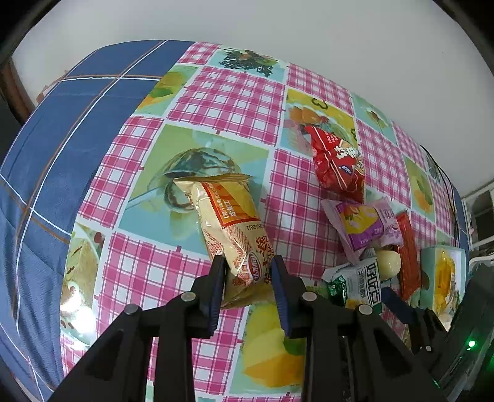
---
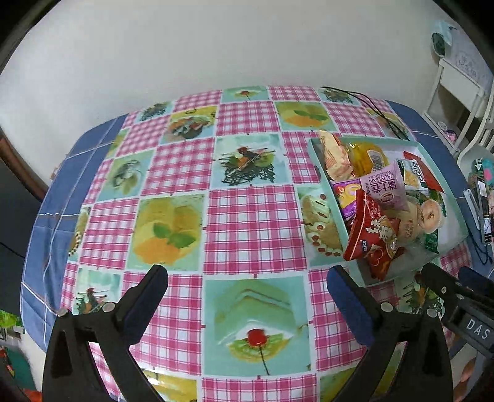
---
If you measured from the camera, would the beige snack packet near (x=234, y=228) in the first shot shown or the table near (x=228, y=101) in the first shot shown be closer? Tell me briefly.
The beige snack packet is closer.
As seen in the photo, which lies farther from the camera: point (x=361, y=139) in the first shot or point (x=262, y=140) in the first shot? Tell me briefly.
Point (x=361, y=139) in the first shot.
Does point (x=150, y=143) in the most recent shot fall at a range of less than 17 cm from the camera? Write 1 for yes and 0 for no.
0
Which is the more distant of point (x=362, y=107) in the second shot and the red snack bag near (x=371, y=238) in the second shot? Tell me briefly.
Point (x=362, y=107) in the second shot lies farther out.
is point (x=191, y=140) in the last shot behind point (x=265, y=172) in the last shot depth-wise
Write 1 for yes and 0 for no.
1
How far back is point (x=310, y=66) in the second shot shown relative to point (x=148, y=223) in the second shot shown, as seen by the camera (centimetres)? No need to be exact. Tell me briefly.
by 12 cm
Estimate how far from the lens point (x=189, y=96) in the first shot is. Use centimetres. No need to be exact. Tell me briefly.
Estimated at 19 cm.
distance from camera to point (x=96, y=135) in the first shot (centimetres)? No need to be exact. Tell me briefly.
Looks like 15 cm.
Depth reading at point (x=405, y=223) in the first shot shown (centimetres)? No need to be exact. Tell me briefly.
19 cm from the camera.
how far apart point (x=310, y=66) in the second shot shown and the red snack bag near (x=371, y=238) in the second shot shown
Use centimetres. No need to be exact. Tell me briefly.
That's roughly 48 cm.
